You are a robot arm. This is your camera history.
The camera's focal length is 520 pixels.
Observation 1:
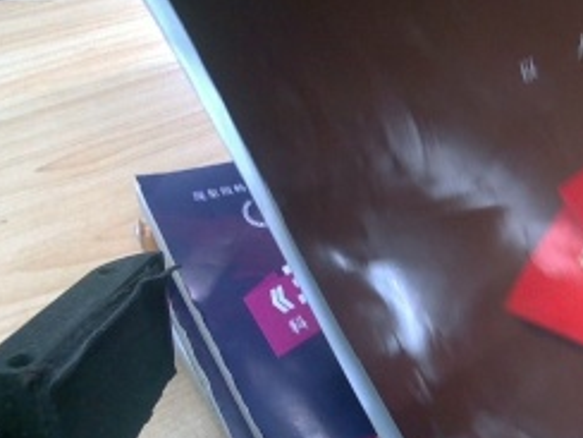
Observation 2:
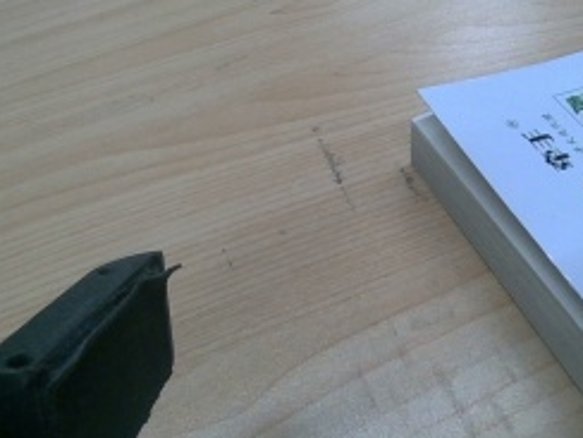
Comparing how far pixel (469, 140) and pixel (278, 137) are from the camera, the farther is pixel (278, 137).
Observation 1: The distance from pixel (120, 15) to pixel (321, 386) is 303 mm.
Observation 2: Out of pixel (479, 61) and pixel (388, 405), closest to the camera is pixel (388, 405).
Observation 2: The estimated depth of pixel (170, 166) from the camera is 192 mm.
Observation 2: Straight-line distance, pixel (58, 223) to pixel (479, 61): 166 mm.
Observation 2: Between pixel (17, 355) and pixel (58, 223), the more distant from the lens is pixel (58, 223).
